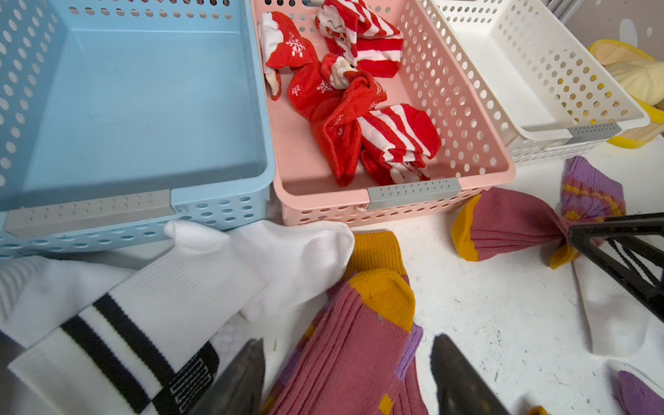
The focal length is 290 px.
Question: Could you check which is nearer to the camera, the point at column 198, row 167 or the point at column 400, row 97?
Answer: the point at column 198, row 167

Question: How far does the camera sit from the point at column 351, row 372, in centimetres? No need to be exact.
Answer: 21 cm

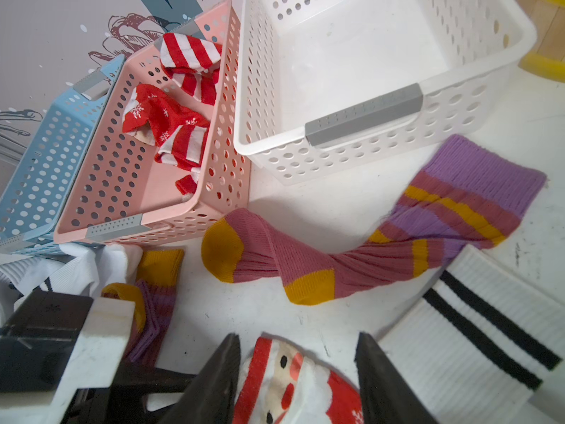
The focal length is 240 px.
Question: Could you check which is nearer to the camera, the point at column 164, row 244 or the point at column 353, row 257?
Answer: the point at column 353, row 257

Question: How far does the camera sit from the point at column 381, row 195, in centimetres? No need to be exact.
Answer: 22 cm

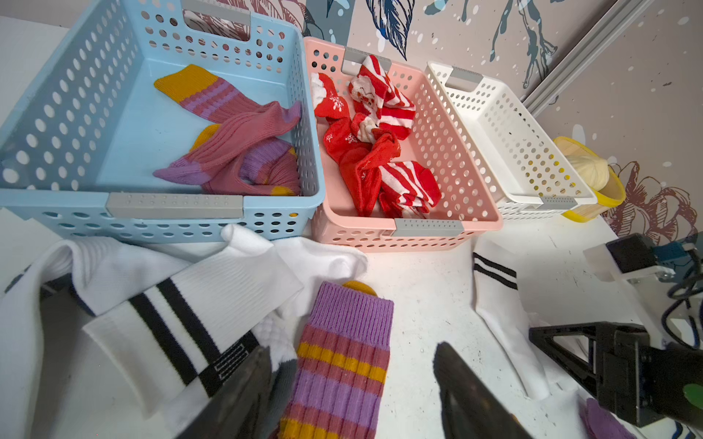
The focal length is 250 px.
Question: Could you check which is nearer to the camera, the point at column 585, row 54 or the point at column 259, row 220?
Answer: the point at column 259, row 220

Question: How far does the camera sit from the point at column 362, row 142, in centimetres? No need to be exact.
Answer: 37 cm

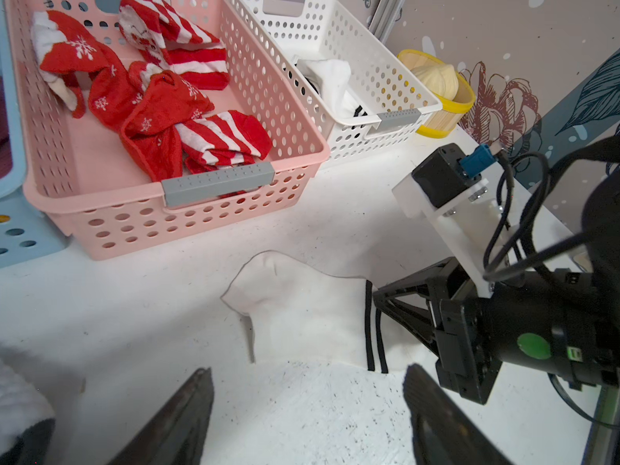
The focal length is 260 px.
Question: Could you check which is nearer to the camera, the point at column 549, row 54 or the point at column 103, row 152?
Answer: the point at column 103, row 152

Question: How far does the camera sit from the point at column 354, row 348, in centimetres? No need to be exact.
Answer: 24 cm

